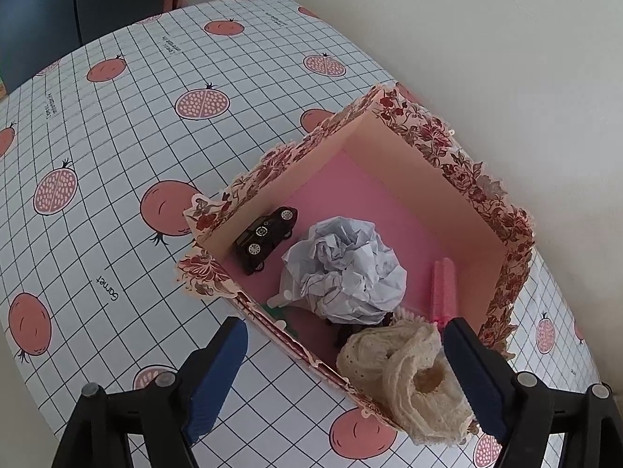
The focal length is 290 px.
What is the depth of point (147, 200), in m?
0.240
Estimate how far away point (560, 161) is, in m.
0.382
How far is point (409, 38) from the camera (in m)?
0.444
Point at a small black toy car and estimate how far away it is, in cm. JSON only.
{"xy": [257, 241], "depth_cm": 23.6}
